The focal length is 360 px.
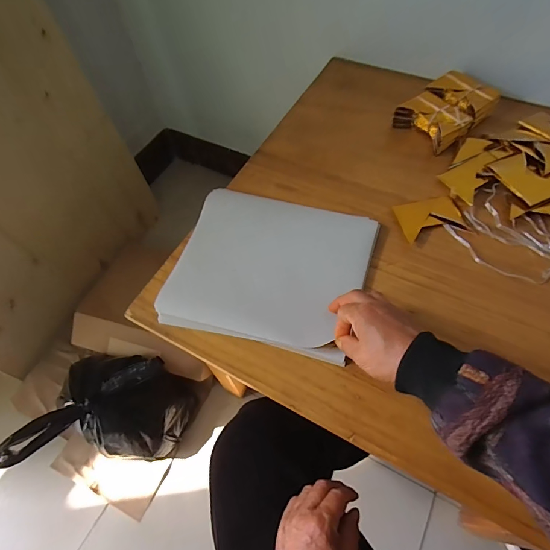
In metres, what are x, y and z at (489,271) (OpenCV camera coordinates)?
(0.279, -0.005, 0.471)

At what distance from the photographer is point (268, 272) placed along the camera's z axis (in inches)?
19.31

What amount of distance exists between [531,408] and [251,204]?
414 mm

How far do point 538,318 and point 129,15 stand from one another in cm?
113.6

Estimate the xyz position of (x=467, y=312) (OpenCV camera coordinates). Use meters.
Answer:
(0.241, 0.046, 0.453)

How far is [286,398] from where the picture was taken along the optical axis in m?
0.414

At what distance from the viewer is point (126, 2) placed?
928 mm

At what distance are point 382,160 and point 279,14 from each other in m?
0.410

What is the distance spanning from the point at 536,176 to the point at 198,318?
0.513 meters

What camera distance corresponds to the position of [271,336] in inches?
17.18

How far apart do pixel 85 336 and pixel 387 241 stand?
0.716 metres

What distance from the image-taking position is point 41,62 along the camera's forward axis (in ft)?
2.379

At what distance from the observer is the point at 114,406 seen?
72.2cm

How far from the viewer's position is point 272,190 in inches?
22.55

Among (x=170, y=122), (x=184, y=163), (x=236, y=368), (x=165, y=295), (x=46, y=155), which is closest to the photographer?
(x=236, y=368)

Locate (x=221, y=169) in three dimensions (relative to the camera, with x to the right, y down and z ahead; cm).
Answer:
(-17.4, -34.4, 118.4)

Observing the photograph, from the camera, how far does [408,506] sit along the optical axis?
2.422 feet

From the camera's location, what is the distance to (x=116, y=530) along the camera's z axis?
735 millimetres

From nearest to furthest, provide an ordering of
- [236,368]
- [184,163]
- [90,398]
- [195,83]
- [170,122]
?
[236,368] < [90,398] < [195,83] < [170,122] < [184,163]

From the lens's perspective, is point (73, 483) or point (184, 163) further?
point (184, 163)

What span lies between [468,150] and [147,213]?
34.20 inches

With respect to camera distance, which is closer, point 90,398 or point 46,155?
point 90,398

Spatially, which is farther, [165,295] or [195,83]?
[195,83]
